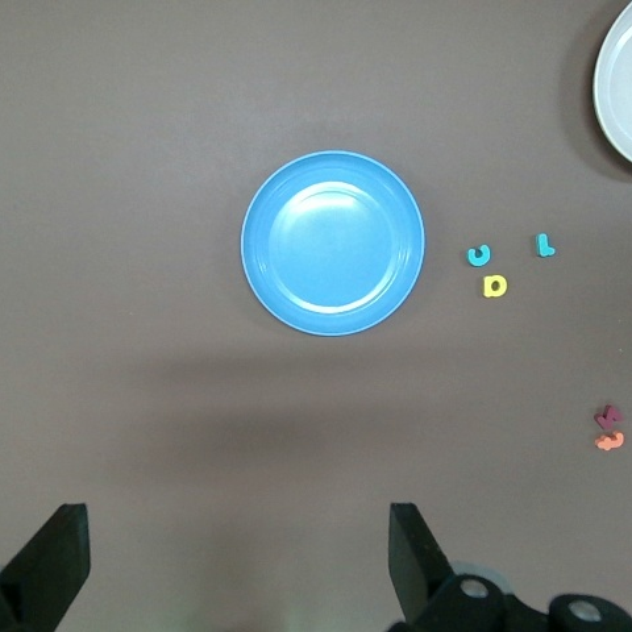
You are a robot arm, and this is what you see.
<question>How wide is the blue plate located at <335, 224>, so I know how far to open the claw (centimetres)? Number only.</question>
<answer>19.6</answer>
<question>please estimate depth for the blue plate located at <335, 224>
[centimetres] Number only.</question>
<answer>56.3</answer>
